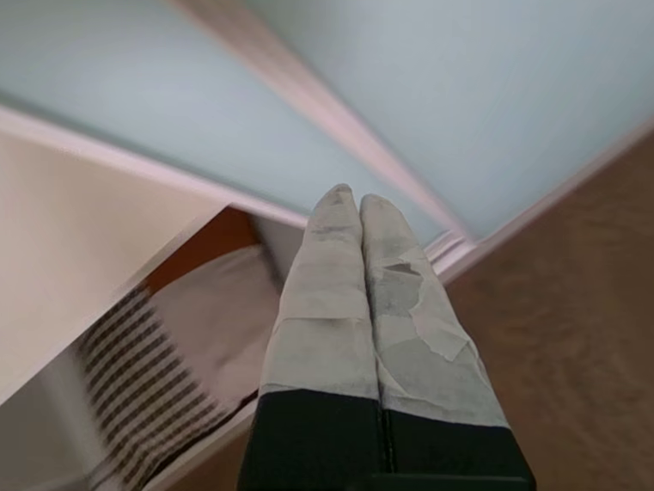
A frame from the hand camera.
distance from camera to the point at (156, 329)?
The photo places the point at (156, 329) at a depth of 86.1 centimeters.
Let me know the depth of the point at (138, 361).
The distance from the camera to the point at (138, 361) is 87.4 centimeters.
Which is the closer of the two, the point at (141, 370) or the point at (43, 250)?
Between the point at (141, 370) and the point at (43, 250), the one more in the foreground is the point at (43, 250).
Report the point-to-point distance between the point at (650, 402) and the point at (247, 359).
The actual distance between the point at (650, 402) and the point at (247, 359) is close to 59.8 centimeters.
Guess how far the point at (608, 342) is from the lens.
Looking through the camera, the point at (608, 342) is about 86.2 centimeters away.
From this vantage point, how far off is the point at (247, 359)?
Seen from the camera, the point at (247, 359) lies at a depth of 81.7 centimeters.
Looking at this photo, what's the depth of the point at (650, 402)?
Judging by eye, the point at (650, 402) is 83.5 centimeters from the camera.
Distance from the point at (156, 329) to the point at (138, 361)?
From the point at (138, 361) to the point at (156, 329) it is 6.4 centimeters.
